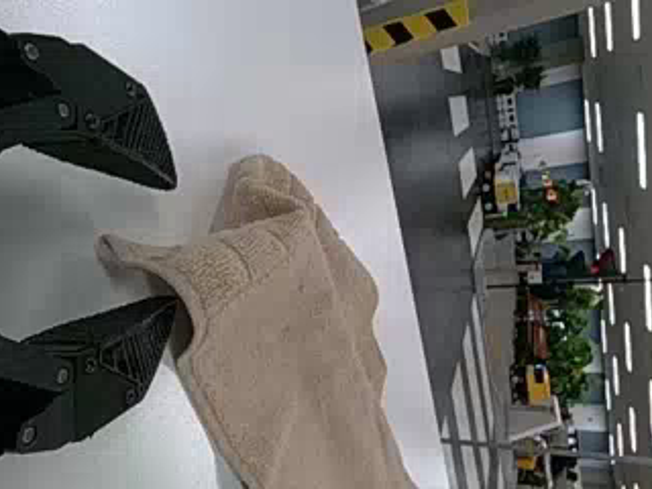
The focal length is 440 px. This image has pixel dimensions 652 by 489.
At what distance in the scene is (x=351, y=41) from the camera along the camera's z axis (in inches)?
19.97

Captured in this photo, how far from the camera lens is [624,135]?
27.710ft

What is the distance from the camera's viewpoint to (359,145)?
497mm

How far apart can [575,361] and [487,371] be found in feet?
14.931

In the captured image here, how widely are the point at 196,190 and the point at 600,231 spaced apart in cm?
1324.8

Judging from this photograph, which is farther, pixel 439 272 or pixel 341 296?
pixel 439 272

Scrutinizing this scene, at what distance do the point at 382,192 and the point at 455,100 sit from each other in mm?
6722

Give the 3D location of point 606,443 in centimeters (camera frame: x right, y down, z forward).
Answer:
(696.8, 494.9, 1082.4)

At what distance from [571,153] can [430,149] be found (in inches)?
359.23

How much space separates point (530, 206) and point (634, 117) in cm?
231.8

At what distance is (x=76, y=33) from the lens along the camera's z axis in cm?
19.5

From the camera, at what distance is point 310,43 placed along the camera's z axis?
0.411m

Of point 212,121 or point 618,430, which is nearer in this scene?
point 212,121

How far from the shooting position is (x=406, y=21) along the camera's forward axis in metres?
1.897

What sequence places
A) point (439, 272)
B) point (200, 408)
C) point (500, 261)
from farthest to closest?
point (500, 261), point (439, 272), point (200, 408)

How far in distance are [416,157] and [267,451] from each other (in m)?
4.100

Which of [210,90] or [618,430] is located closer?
[210,90]

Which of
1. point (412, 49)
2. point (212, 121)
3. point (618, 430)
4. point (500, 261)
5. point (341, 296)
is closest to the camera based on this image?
point (212, 121)

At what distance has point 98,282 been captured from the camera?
0.194 meters

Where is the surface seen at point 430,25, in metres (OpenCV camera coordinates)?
(0.454, -0.949, 1.891)

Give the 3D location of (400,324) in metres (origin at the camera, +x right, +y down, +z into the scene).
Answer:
(0.096, 0.104, 0.570)

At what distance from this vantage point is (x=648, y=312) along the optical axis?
7.706m

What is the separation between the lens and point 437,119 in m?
5.228
